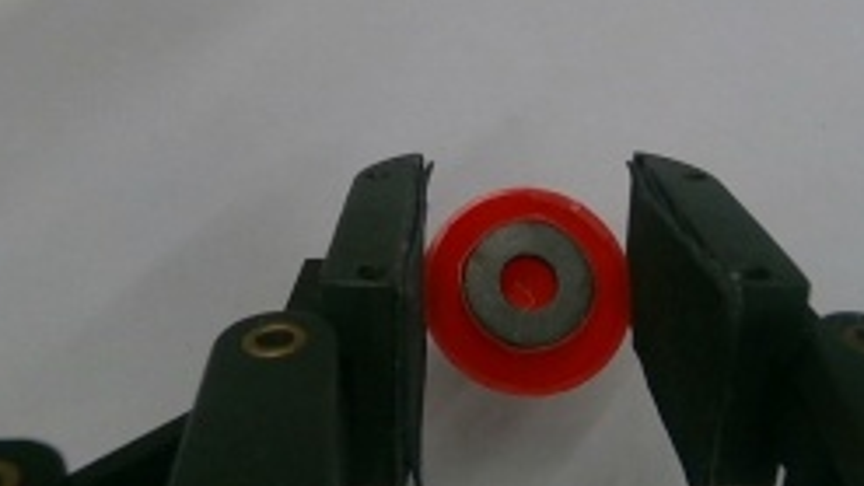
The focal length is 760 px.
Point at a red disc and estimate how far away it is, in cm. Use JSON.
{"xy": [526, 372], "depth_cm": 8.9}
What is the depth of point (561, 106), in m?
0.153
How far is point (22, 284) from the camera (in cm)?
13.0
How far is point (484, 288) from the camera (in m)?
0.089
